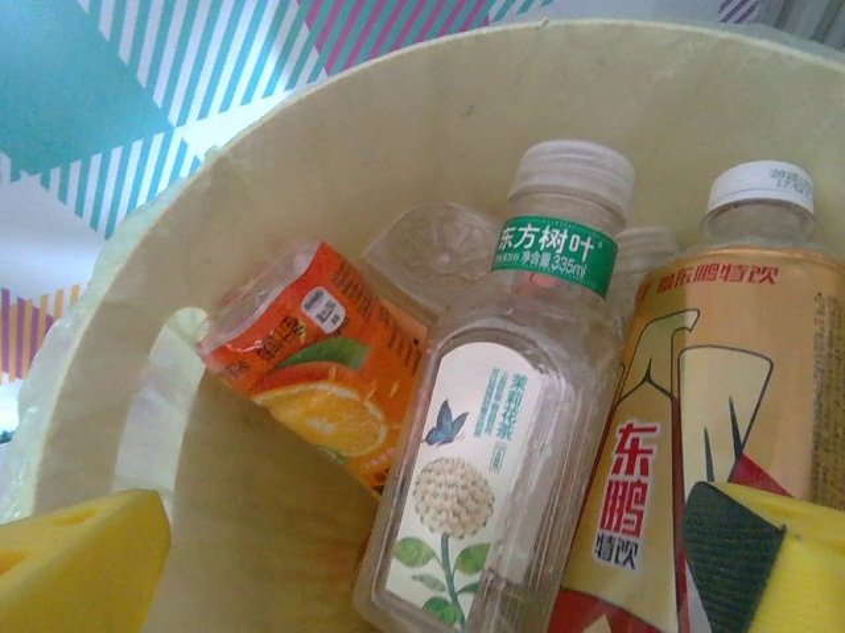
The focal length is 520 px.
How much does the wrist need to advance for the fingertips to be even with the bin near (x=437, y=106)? About 6.1 in
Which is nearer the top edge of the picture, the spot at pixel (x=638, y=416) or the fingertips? The spot at pixel (x=638, y=416)
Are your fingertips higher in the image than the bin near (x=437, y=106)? No
